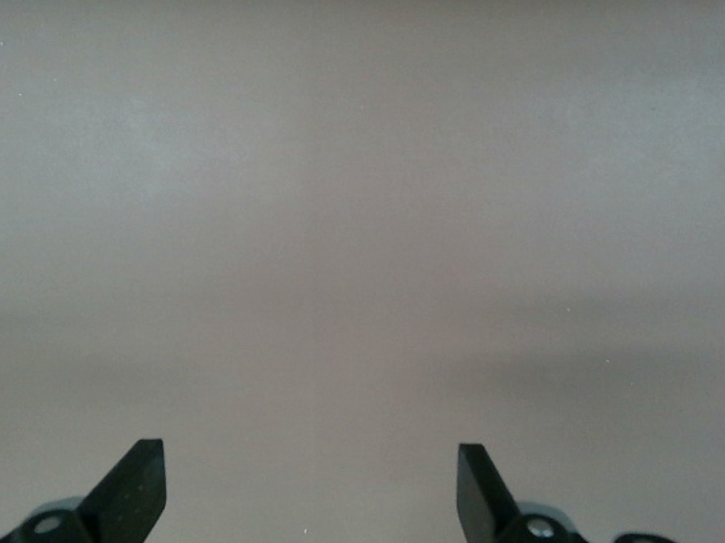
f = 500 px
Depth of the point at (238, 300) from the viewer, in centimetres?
around 58.8 centimetres
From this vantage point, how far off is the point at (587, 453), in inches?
around 24.2 inches
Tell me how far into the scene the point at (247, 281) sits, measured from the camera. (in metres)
around 0.584 metres
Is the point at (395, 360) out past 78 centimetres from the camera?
no
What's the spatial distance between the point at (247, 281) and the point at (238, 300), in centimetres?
around 2.6 centimetres
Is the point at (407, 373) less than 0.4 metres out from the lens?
no
